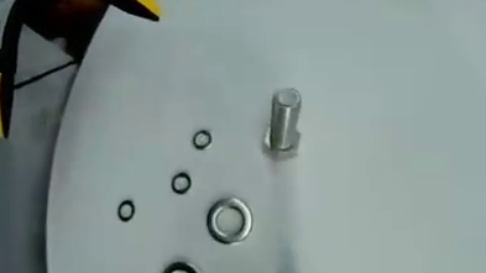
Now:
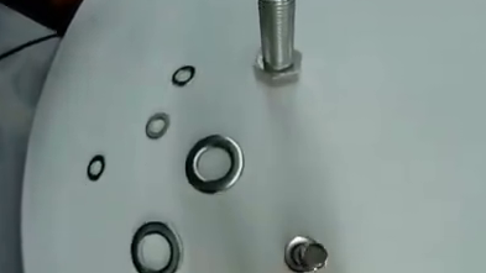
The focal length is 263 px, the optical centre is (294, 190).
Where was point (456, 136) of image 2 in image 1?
[419, 202]
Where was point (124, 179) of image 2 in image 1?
[152, 225]
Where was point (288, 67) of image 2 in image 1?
[290, 146]
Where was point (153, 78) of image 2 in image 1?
[174, 138]
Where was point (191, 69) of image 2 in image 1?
[208, 135]
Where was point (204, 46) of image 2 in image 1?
[219, 111]
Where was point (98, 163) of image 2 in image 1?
[128, 207]
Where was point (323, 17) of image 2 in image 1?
[320, 91]
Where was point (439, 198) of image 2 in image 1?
[398, 253]
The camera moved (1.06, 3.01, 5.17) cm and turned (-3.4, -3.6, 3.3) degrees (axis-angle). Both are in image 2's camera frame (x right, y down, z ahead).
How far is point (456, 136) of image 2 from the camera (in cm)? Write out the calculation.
Same point in image 1: (419, 202)
Lens distortion: too large to triangulate
Depth by eye: about 15.8 cm
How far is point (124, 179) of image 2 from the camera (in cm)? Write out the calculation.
Same point in image 1: (152, 225)
Lens distortion: too large to triangulate
Depth by eye: about 14.4 cm
